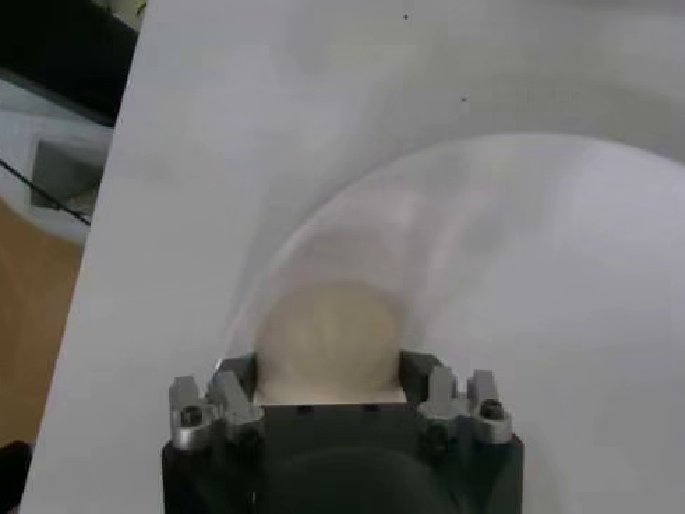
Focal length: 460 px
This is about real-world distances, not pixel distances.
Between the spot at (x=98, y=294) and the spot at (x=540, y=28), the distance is 29.9 cm.
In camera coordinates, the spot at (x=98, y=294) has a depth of 26.5 cm.
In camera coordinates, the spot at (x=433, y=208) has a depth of 24.0 cm.
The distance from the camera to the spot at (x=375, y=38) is 27.2 cm.
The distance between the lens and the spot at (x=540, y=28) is 26.7 cm.
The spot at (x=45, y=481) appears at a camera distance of 25.3 cm.
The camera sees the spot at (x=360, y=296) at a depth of 23.4 cm.
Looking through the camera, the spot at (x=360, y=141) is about 26.6 cm away.
